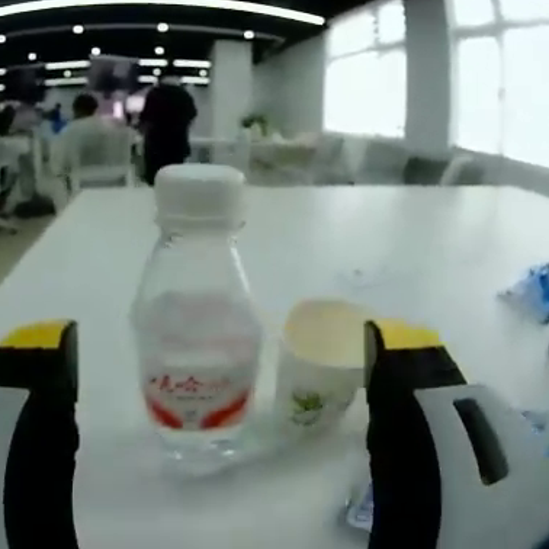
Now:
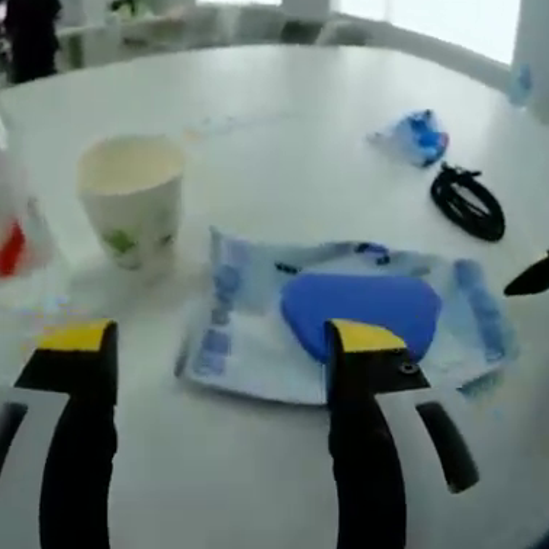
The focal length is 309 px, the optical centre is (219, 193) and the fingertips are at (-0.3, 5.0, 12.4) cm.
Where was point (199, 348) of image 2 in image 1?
[362, 500]
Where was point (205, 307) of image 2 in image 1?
[364, 461]
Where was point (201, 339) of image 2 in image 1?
[365, 492]
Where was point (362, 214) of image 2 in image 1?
[496, 376]
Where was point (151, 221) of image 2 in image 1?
[345, 391]
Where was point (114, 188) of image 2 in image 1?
[316, 357]
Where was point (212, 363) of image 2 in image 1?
[369, 511]
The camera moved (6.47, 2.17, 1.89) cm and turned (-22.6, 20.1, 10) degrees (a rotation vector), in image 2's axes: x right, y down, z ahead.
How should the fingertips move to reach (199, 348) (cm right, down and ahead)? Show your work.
Same point in image 1: (362, 500)
Lens distortion: too large to triangulate
Depth by eye ≈ 14.4 cm
Right of the camera ≈ -1.0 cm
Down from the camera ≈ 7.9 cm
Offset = (right, down, depth) − fingertips = (-1.0, 7.9, 14.4) − (-0.3, 5.0, 12.4) = (-0.7, 2.9, 2.0) cm
Between the fingers? no
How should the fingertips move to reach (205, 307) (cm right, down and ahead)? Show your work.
Same point in image 1: (364, 461)
Lens distortion: too large to triangulate
Depth by eye ≈ 16.1 cm
Right of the camera ≈ -0.8 cm
Down from the camera ≈ 6.2 cm
Offset = (right, down, depth) − fingertips = (-0.8, 6.2, 16.1) − (-0.3, 5.0, 12.4) = (-0.5, 1.2, 3.7) cm
Between the fingers? no
